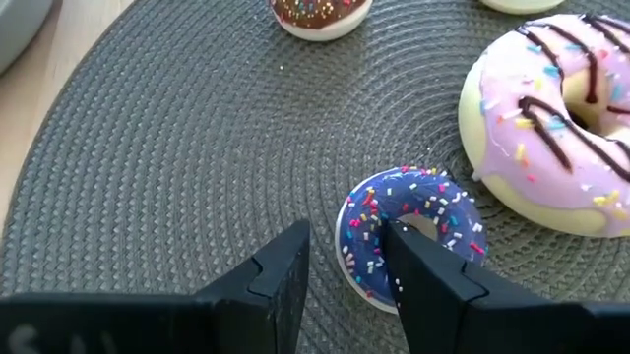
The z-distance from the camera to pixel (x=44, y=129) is 0.139 m.
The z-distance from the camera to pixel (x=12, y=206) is 0.128 m.
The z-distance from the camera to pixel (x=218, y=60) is 0.146 m.
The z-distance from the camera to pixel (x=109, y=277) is 0.116 m.
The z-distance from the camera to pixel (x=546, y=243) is 0.113 m.
